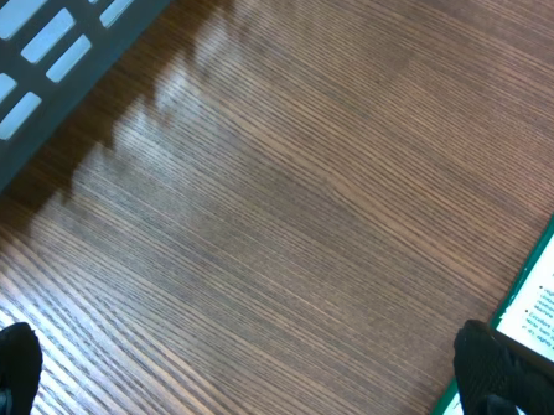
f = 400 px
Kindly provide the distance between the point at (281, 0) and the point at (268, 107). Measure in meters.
~0.070 meters
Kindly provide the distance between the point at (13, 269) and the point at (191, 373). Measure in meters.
~0.119 meters
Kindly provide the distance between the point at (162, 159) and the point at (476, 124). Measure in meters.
~0.185 meters
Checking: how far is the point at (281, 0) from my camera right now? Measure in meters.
~0.248 meters
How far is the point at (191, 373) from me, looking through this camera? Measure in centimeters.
~21.8 centimeters
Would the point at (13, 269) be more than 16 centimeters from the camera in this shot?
yes
